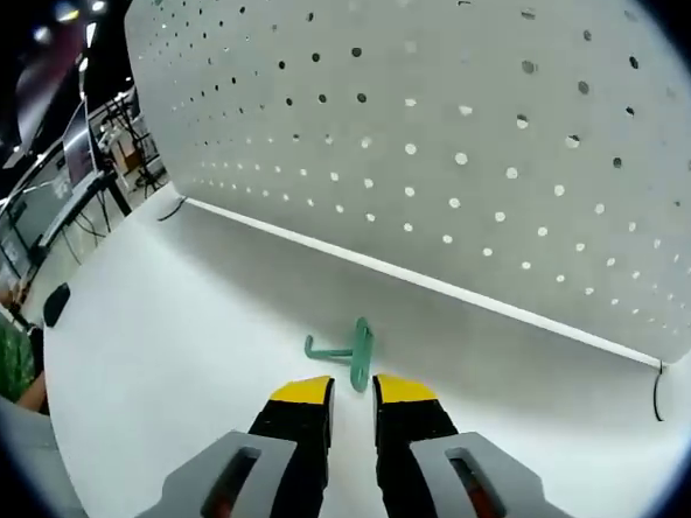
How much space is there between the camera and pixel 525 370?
0.115m

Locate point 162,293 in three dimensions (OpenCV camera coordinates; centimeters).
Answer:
(-19.1, 3.5, 20.4)

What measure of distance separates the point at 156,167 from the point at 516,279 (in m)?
4.842

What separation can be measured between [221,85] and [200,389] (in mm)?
226

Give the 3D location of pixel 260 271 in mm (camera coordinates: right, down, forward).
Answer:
(-74, 11, 207)

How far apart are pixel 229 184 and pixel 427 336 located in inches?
9.14

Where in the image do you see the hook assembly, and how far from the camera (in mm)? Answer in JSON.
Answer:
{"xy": [346, 352], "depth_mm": 144}

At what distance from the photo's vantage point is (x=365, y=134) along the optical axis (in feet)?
0.392

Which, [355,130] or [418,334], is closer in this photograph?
[355,130]

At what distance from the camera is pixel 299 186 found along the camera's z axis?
17.6cm

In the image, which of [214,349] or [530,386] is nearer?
[530,386]

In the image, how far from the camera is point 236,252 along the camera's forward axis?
0.753 feet

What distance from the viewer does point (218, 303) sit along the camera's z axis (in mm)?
187

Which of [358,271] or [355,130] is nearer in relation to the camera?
[355,130]

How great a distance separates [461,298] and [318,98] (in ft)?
0.526

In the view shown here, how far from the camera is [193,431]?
0.111 meters

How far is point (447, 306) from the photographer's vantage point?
0.160 meters

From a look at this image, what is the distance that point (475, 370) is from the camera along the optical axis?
12.5 cm
